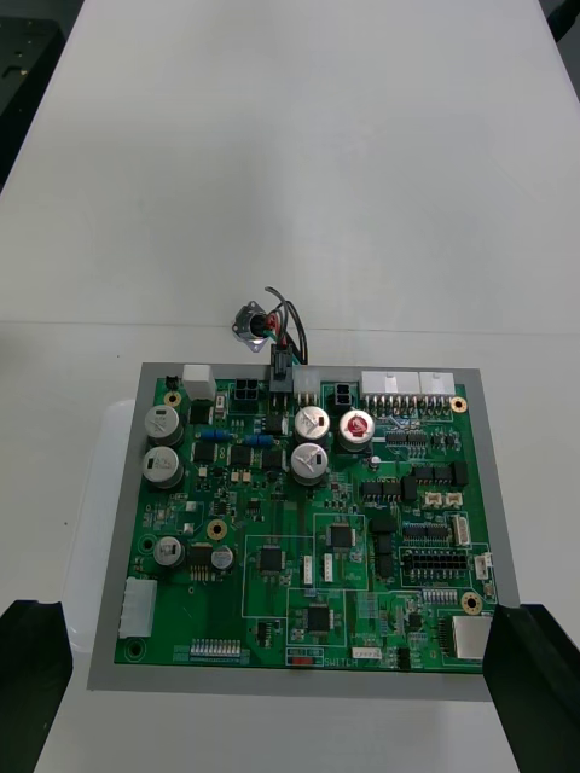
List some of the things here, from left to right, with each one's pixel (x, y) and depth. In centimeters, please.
gray flat plate: [105, 674]; 20.7 cm
metal connector with wires: [253, 325]; 37.9 cm
green circuit board: [376, 564]; 22.5 cm

